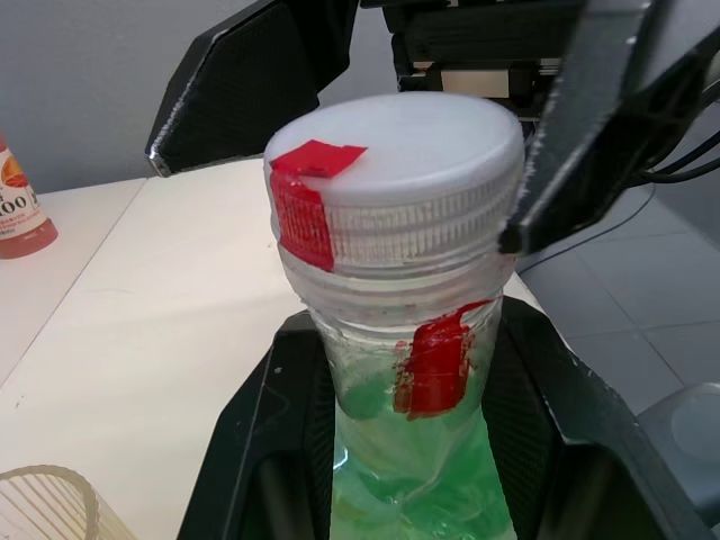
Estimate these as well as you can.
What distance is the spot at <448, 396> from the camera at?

approx. 2.7 in

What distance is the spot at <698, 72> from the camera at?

approx. 2.3 in

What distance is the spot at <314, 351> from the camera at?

approx. 2.6 in

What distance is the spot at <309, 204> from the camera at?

approx. 2.1 in

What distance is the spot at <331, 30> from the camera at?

approx. 4.1 in

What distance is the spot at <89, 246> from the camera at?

approx. 18.8 in

